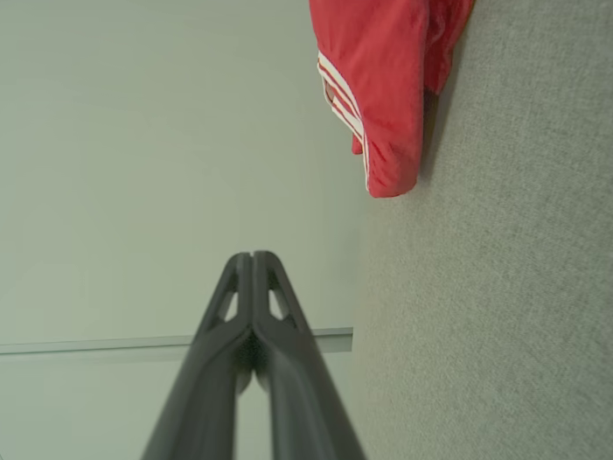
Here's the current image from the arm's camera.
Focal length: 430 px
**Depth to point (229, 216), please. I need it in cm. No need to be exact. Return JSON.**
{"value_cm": 74}

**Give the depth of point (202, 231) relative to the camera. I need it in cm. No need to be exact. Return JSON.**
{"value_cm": 74}

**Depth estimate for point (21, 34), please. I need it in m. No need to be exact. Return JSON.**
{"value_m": 0.54}

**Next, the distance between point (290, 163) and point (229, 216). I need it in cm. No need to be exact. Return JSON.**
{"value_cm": 14}

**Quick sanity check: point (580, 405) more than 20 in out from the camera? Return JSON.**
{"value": false}

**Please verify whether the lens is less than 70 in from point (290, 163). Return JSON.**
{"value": true}

